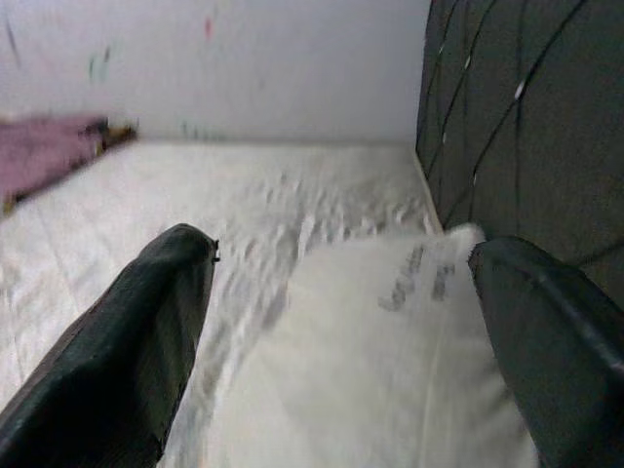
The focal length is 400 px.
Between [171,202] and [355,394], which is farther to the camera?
[171,202]

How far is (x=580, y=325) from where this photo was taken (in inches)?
2.55

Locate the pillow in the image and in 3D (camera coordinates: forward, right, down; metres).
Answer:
[390, 370], at (0.362, 0.072, 0.127)

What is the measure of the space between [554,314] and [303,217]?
870 millimetres

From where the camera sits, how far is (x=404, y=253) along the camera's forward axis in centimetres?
53.6

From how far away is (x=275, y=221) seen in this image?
3.046 feet

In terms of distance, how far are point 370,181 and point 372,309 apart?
69.2 centimetres

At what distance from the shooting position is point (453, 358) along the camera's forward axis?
0.377 m

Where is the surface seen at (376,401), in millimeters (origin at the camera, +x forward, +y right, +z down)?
(338, 56, 144)

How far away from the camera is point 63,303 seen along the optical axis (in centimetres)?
70.6

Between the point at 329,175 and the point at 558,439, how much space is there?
1081 millimetres

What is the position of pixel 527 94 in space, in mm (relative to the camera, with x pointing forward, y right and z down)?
(464, 253, -160)

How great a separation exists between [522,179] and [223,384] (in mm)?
468

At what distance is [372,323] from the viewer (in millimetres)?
414

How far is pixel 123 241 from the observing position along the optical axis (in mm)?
879

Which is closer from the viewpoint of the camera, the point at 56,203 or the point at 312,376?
the point at 312,376

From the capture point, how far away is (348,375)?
360 millimetres
